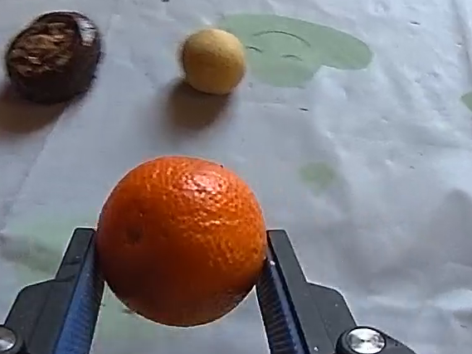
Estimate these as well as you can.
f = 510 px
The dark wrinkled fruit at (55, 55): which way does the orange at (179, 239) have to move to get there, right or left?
Left
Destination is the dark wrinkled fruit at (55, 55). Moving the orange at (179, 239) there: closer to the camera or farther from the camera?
Farther
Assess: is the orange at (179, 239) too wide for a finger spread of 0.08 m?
No
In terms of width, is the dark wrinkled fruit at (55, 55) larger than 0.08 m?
No
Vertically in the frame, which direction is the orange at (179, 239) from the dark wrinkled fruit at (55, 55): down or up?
Down
